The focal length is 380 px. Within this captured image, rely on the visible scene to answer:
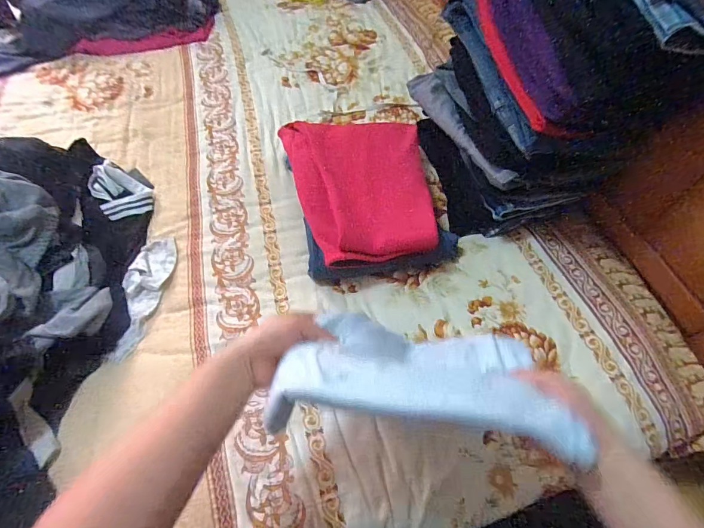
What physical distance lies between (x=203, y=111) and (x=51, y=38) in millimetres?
591

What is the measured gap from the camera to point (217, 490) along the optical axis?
0.52 metres

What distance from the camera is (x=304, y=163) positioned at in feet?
2.32

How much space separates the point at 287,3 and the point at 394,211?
38.84 inches

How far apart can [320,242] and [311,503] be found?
38.5cm

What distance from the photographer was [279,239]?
2.416ft

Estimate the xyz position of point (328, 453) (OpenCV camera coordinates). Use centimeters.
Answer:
(-3.3, 26.9, 53.7)

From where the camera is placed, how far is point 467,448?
53.9 cm

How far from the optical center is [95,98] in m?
0.97

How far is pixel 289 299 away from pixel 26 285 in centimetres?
41.0

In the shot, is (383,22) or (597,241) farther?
(383,22)

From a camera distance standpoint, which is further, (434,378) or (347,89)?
(347,89)

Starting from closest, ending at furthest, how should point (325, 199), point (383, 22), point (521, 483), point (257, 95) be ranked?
point (521, 483) < point (325, 199) < point (257, 95) < point (383, 22)

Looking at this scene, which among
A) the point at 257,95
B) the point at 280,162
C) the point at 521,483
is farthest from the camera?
the point at 257,95

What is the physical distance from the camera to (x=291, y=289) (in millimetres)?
684

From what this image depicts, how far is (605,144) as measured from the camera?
581 millimetres

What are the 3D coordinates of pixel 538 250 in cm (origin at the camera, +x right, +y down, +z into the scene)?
(34.9, -2.5, 71.0)

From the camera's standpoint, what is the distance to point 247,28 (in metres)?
1.12

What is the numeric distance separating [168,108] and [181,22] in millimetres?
349

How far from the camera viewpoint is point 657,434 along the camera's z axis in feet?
1.78

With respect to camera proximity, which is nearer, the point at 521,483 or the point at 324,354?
the point at 324,354

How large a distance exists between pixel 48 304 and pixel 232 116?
561mm

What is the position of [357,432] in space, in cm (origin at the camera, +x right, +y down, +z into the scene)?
(0.8, 24.5, 55.2)
